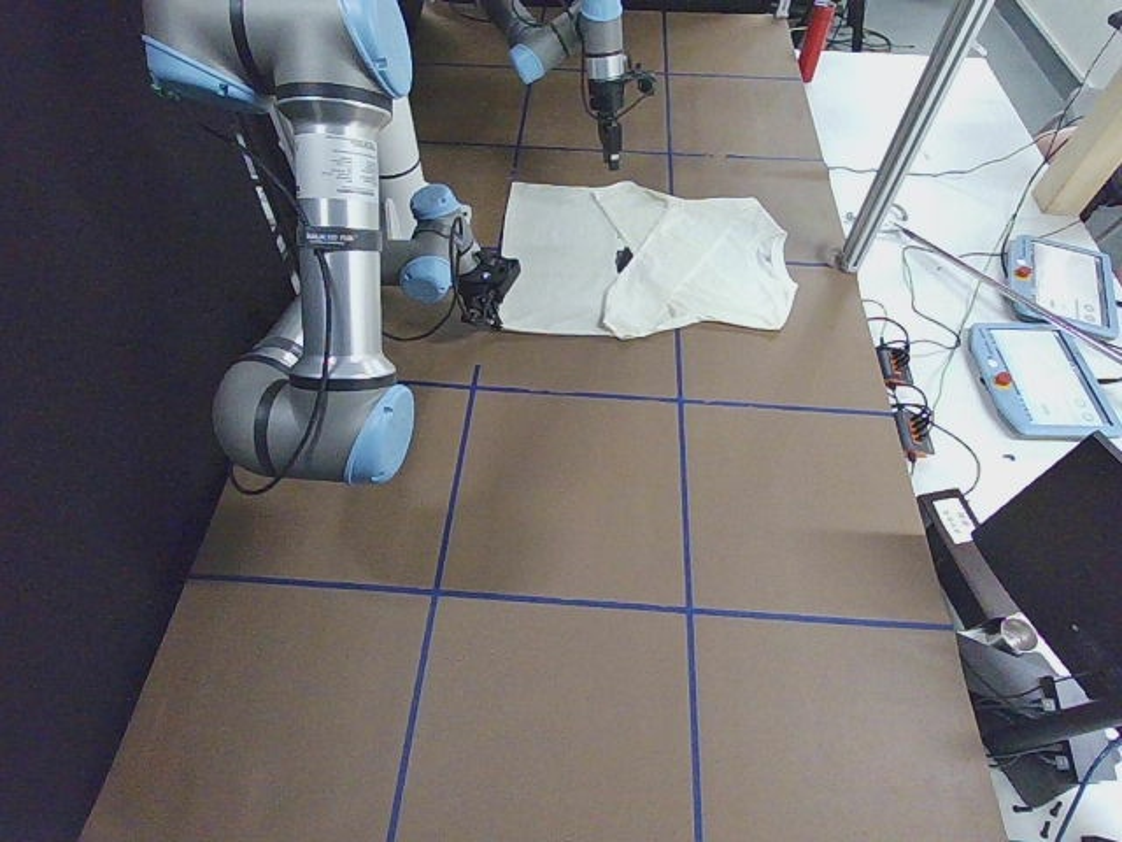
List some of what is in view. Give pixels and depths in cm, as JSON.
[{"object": "wooden board", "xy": [1087, 156], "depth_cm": 158.9}, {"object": "black monitor", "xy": [1058, 544], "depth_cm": 86.4}, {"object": "silver metal cup", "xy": [1017, 632], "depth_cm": 106.5}, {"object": "aluminium frame post", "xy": [907, 132], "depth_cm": 116.6}, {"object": "red fire extinguisher", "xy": [819, 27], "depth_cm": 196.2}, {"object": "white power strip box", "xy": [958, 521], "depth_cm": 113.1}]
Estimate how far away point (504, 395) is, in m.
1.241
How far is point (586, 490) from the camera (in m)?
1.127
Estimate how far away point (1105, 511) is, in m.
0.790
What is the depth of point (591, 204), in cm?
156.6
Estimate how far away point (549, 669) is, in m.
0.956
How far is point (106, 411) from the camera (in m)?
0.882
